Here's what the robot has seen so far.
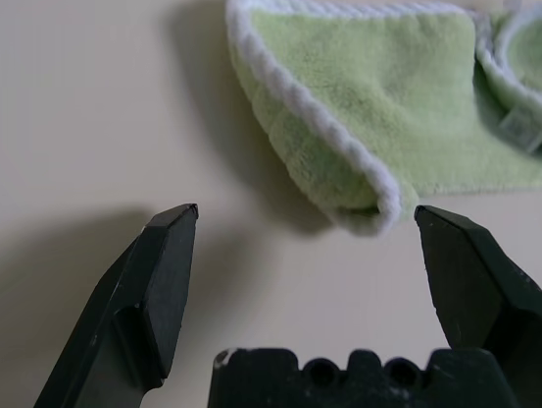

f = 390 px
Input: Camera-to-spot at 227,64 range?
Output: 17.1cm
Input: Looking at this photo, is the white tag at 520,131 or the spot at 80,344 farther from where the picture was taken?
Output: The white tag at 520,131
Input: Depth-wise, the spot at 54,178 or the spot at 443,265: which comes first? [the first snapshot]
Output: The spot at 443,265
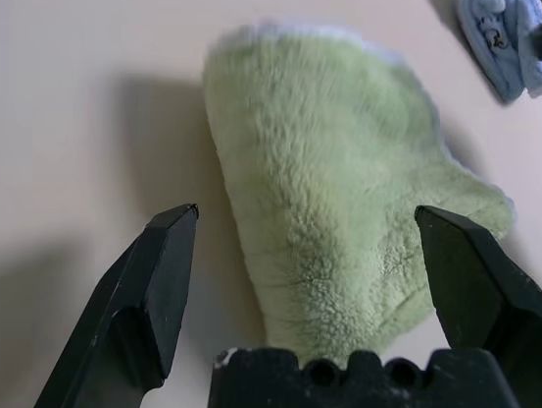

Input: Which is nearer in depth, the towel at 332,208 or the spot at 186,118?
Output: The towel at 332,208
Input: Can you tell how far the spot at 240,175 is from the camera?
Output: 15.3cm
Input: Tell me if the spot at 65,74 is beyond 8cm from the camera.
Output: Yes
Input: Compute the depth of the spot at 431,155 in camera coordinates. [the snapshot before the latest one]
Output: 18.6cm
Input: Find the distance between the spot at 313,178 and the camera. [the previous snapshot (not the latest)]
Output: 15.1cm
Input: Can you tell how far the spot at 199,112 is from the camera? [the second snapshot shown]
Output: 18.8cm
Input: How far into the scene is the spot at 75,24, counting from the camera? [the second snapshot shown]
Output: 16.9cm
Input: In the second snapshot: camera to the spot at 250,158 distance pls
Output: 14.9cm
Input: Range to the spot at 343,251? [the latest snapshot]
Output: 15.2cm
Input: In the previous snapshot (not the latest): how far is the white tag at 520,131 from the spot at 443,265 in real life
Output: 16.4cm
